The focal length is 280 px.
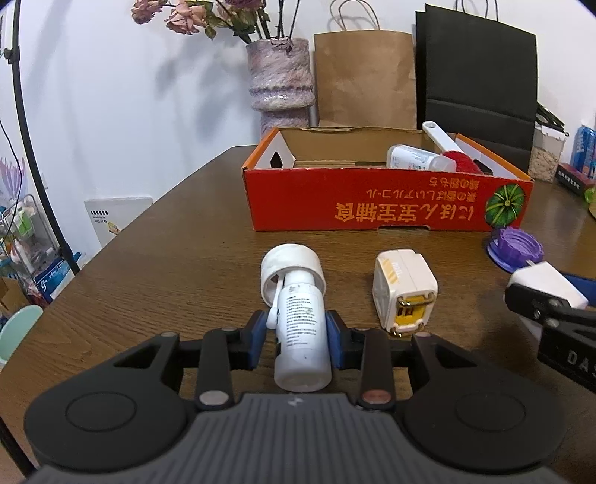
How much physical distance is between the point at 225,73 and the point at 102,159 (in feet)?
1.899

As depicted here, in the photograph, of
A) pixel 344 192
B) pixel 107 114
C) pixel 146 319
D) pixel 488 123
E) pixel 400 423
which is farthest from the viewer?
pixel 107 114

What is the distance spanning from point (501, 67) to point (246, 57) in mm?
558

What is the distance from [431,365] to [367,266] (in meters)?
0.169

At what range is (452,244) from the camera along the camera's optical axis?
256mm

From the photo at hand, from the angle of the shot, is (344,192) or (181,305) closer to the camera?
(181,305)

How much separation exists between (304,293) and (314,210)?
13.6 cm

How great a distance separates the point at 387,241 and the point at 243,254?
0.464ft

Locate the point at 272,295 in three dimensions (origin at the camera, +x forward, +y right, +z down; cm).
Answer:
(17.7, -1.6, 3.0)

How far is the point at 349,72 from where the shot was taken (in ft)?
1.534

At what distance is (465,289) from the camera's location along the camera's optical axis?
0.204 m

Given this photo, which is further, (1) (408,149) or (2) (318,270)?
(1) (408,149)

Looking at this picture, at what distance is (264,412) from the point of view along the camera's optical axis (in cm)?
5.4

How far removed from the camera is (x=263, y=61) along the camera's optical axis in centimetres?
43.0

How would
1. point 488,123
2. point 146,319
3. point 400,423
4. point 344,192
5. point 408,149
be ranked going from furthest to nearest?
point 488,123, point 408,149, point 344,192, point 146,319, point 400,423

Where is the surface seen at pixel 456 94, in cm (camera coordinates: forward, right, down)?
(39.5, 29.8, -28.6)

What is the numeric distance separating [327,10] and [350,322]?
62.2 centimetres

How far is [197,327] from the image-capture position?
0.627 ft

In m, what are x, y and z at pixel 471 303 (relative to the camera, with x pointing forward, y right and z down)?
(0.189, 0.141, 0.045)

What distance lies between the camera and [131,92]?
62.5 cm

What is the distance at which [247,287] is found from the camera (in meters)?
0.226

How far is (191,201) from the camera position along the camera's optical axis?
15.03 inches

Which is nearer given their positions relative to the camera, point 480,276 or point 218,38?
point 480,276
